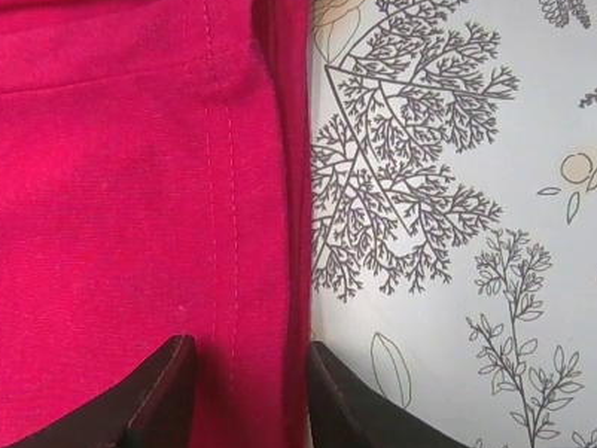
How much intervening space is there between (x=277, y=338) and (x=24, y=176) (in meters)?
0.084

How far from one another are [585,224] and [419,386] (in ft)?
0.187

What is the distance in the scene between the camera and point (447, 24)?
0.158 metres

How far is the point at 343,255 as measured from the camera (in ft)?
0.505

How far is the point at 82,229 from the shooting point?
0.516ft

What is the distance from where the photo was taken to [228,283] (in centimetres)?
15.2

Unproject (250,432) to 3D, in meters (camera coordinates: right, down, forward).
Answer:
(-0.012, 0.054, 0.148)

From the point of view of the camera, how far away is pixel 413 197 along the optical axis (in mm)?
154

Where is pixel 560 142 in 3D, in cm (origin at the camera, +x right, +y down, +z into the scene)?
(6.4, -2.0, 15.2)

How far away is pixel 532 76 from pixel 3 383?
163mm

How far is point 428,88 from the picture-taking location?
0.157 m

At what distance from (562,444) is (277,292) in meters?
0.079

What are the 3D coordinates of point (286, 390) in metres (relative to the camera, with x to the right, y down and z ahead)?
(-0.003, 0.043, 0.147)

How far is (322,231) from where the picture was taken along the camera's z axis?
0.155 meters

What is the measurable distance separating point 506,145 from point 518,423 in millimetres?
70

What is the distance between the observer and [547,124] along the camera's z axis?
153 millimetres

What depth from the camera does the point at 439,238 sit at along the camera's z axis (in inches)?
5.98

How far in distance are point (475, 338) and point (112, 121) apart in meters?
0.111
